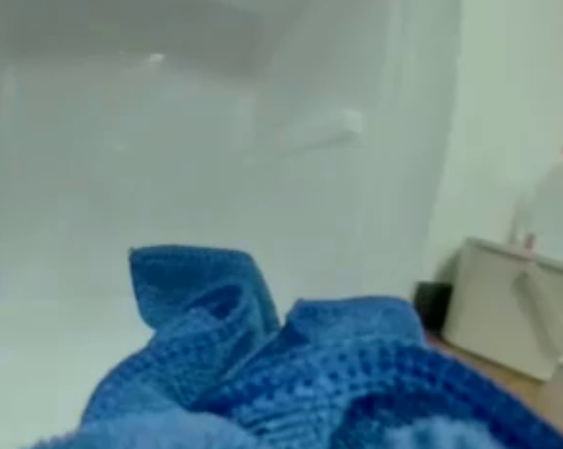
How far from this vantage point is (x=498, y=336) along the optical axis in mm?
424

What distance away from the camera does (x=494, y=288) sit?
456 millimetres

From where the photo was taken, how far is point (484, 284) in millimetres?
470

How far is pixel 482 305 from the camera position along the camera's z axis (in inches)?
18.10
